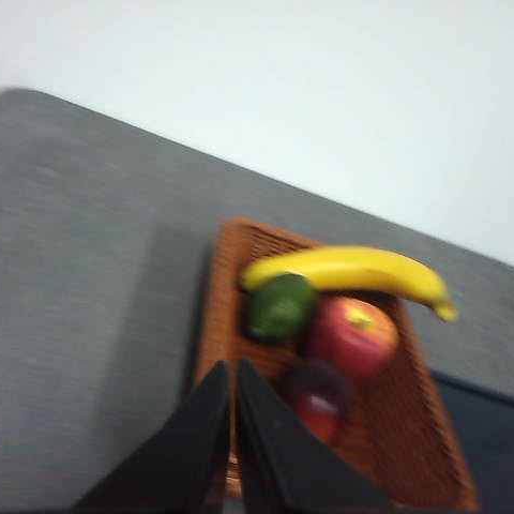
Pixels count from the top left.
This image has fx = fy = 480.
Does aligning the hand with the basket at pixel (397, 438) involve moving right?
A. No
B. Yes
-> B
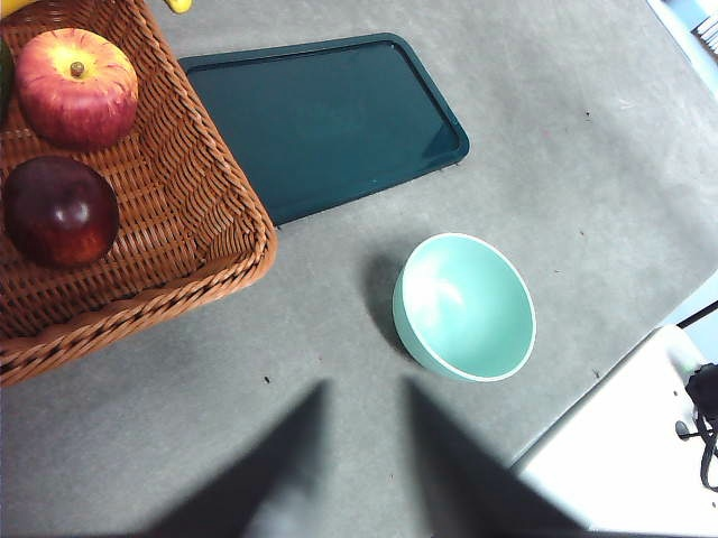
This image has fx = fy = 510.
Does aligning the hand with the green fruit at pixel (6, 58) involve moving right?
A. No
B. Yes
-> A
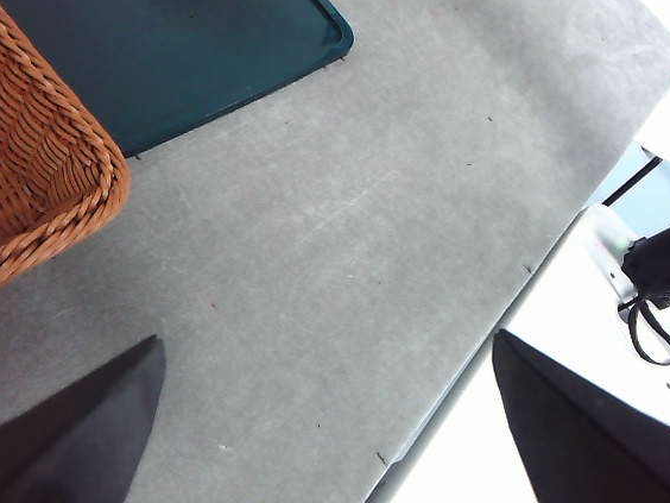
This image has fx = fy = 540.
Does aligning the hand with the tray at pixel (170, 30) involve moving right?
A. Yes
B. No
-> B
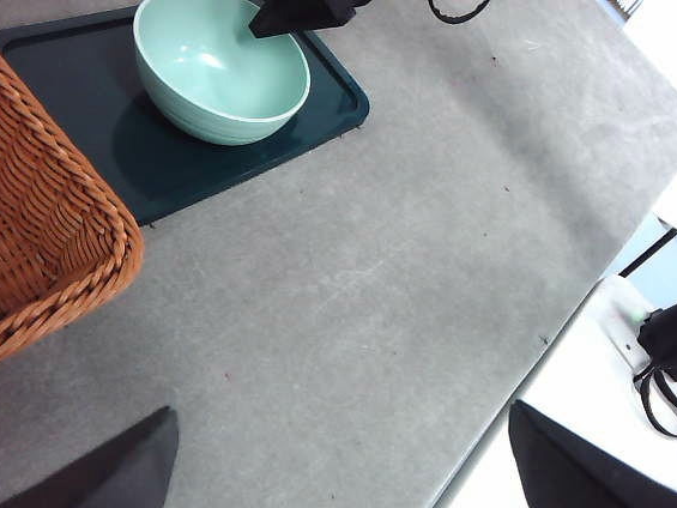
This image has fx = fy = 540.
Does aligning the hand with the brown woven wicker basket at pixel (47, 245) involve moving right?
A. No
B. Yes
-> A
